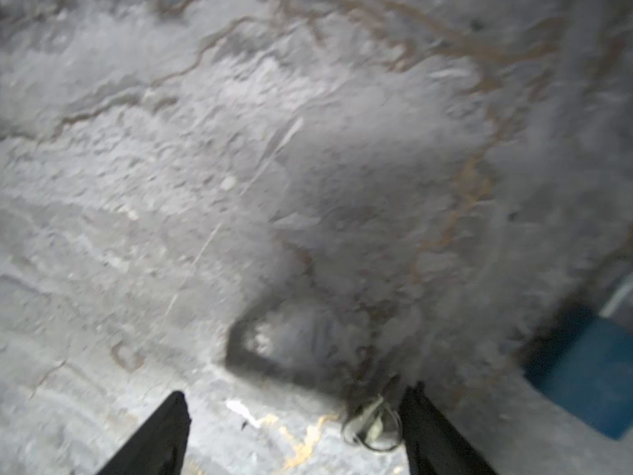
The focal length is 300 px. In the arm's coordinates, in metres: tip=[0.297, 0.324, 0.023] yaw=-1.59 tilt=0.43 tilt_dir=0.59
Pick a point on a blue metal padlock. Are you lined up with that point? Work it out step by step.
Blue metal padlock: at (599, 371)
Where the gripper would land: (300, 386)
Offset right in the picture: about 0.079 m
Offset up in the picture: about 0.022 m
Picture right, in the arm's axes = (cos(yaw), sin(yaw)) = (cos(-1.59), sin(-1.59)) = (-0.019, -1.000)
Picture up, in the arm's axes = (-sin(yaw), cos(yaw)) = (1.000, -0.019)
Move = offset right * picture right + offset up * picture up = 0.079 * (-0.019, -1.000) + 0.022 * (1.000, -0.019) = (0.020, -0.079) m
Goal = tip + move = (0.297, 0.324) + (0.020, -0.079) = (0.317, 0.245) m
Length of the move = sqrt(0.020^2 + (-0.079)^2) = 0.081 m
Lined up (within 0.02 m)? 0.081 >= 0.02, so no
